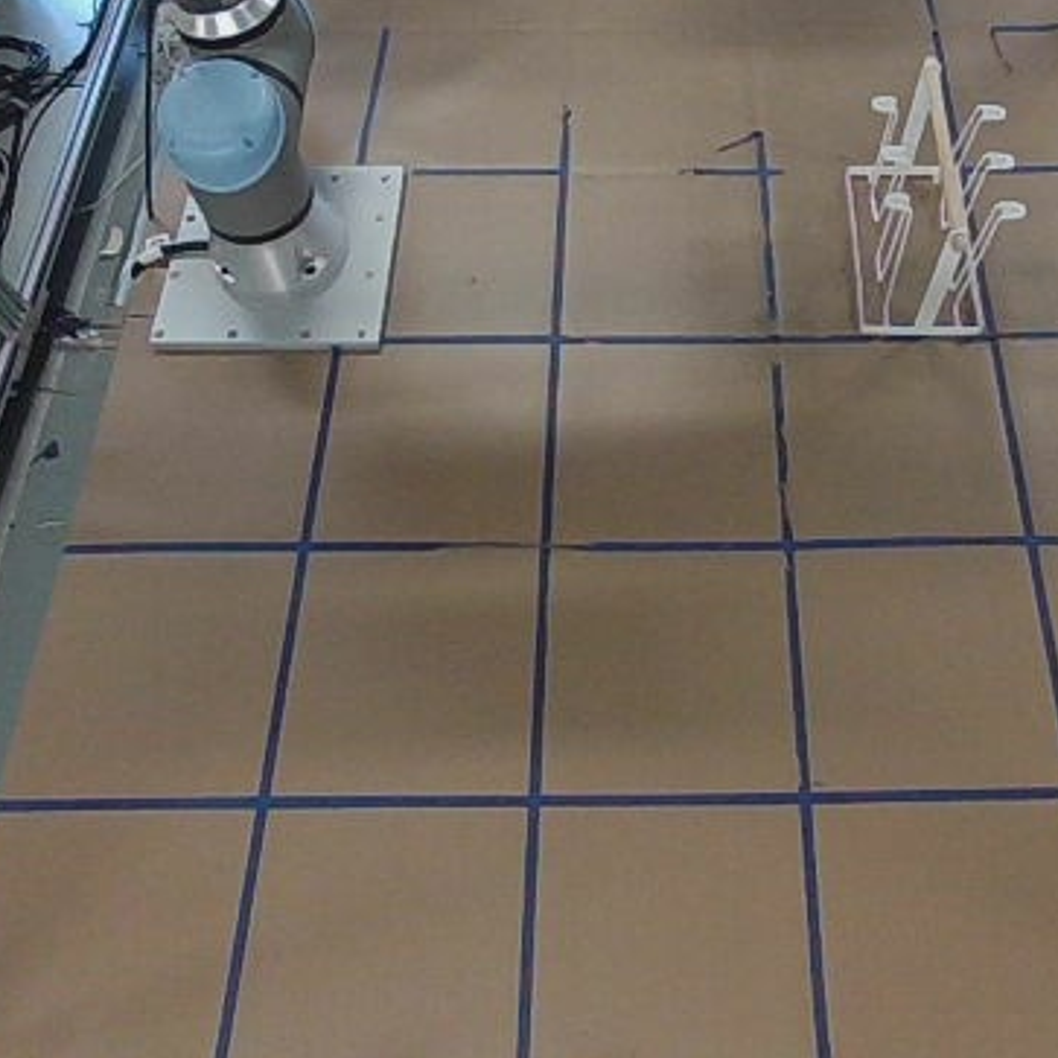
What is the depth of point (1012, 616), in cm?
102.4
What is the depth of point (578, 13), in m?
1.434
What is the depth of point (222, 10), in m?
1.056
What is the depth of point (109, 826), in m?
0.935
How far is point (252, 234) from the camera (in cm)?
111.4
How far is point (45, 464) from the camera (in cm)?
199.8
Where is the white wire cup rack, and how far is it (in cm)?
(919, 246), 123.0 cm
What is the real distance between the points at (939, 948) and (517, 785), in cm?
37.9
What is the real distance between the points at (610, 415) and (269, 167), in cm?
42.0
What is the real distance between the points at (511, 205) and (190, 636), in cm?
58.5
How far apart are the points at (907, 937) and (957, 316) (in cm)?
62.1
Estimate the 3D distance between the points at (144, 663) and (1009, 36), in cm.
124.5
